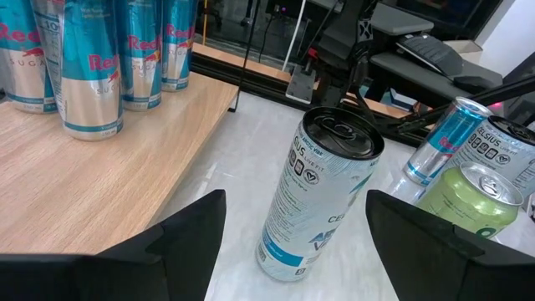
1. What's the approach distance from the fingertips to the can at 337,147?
~5.2 centimetres
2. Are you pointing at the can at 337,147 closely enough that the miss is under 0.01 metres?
no
